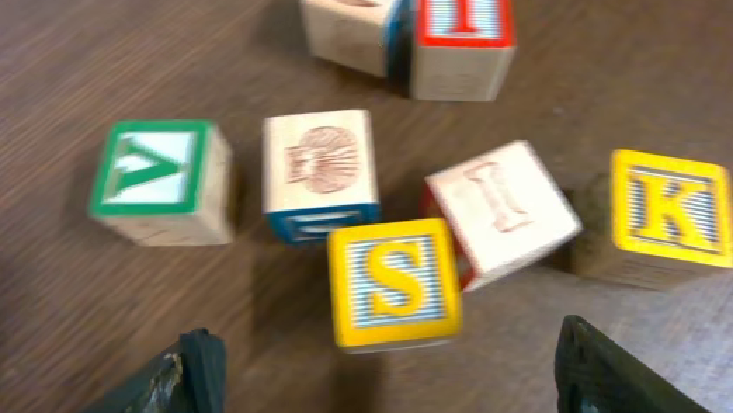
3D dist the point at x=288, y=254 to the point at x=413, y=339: 5.8cm
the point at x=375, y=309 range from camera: 11.3cm
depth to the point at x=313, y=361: 13.9cm
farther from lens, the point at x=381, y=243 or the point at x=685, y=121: the point at x=685, y=121
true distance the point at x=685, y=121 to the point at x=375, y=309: 13.9cm
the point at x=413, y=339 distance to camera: 11.0cm
